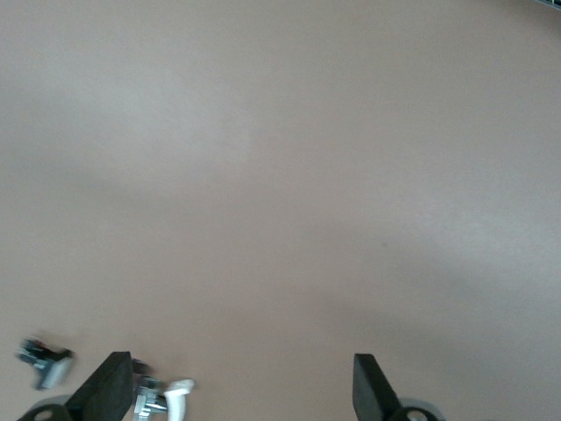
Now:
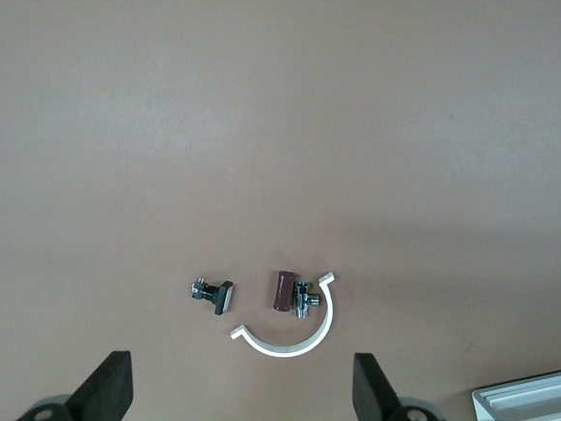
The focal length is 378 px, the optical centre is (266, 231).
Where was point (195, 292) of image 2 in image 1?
[23, 353]
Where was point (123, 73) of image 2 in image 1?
[4, 65]
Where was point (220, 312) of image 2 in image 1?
[42, 388]
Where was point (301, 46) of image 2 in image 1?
[226, 101]
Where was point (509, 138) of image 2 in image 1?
[446, 289]
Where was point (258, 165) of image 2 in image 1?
[138, 227]
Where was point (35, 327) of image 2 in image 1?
out of view
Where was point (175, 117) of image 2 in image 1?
[53, 138]
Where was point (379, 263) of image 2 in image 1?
[251, 386]
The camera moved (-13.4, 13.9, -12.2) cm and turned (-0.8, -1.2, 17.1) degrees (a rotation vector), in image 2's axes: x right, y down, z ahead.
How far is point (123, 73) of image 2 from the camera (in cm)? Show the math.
Match in image 1: (4, 65)
Lens distortion: small
Without the rotation = (4, 65) rotated by (0.8, 1.2, -17.1) degrees = (-23, 144)
Parallax in x = -23 - 123 = -146 px
Pixels from centre = -23 - 266 = -289 px
Depth = (focal length * move right - pixels from centre * move ahead) / parallax = (378 * (-13.4) - (-289) * (-12.2)) / (-146) = (-5065.2 - 3525.8) / (-146) = -8591 / (-146) = 58.8 cm
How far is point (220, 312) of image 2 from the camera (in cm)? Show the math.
Match in image 1: (42, 388)
Lens distortion: small
Without the rotation = (42, 388) rotated by (0.8, 1.2, -17.1) degrees = (108, 437)
Parallax in y = 437 - 312 = 125 px
Pixels from centre = 437 - 231 = 206 px
Depth = (focal length * move down - pixels from centre * move ahead) / parallax = (378 * 13.9 - 206 * (-12.2)) / 125 = (5254.2 - (-2513.2)) / 125 = 7767.4 / 125 = 62.1 cm
